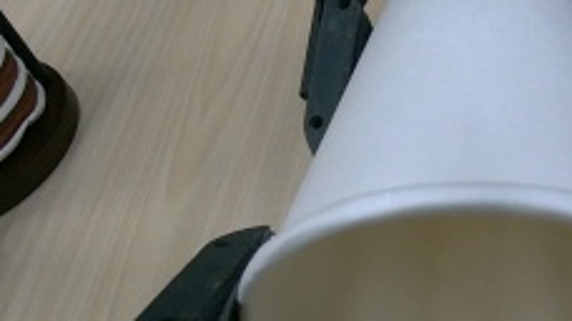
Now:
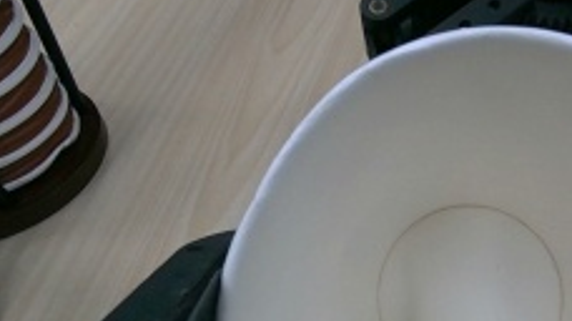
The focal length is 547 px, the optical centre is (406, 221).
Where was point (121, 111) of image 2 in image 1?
[91, 78]
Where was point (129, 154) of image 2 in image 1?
[102, 120]
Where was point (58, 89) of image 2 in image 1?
[13, 60]
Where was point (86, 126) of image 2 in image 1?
[52, 97]
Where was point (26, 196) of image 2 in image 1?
out of view
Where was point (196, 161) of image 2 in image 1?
[170, 117]
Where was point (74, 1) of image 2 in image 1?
out of view
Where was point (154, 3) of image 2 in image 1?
out of view
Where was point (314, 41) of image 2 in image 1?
out of view
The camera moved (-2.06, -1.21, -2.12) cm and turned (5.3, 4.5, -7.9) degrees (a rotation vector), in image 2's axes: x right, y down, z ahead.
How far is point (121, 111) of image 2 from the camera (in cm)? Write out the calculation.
Match in image 1: (91, 78)
Lens distortion: small
Without the rotation = (91, 78) rotated by (-5.3, -4.5, 7.9) degrees = (60, 80)
Parallax in x = 60 - 121 = -61 px
Pixels from centre = 60 - 406 = -346 px
Depth = (focal length × move right - pixels from centre × move ahead) / parallax = (547 × (-2.06) - (-346) × (-2.12)) / (-61) = (-1126.82 - 733.52) / (-61) = -1860.34 / (-61) = 30.5 cm
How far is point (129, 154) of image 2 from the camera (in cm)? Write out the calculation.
Match in image 1: (102, 120)
Lens distortion: small
Without the rotation = (102, 120) rotated by (-5.3, -4.5, 7.9) degrees = (63, 123)
Parallax in x = 63 - 129 = -66 px
Pixels from centre = 63 - 406 = -343 px
Depth = (focal length × move right - pixels from centre × move ahead) / parallax = (547 × (-2.06) - (-343) × (-2.12)) / (-66) = (-1126.82 - 727.16) / (-66) = -1853.98 / (-66) = 28.1 cm
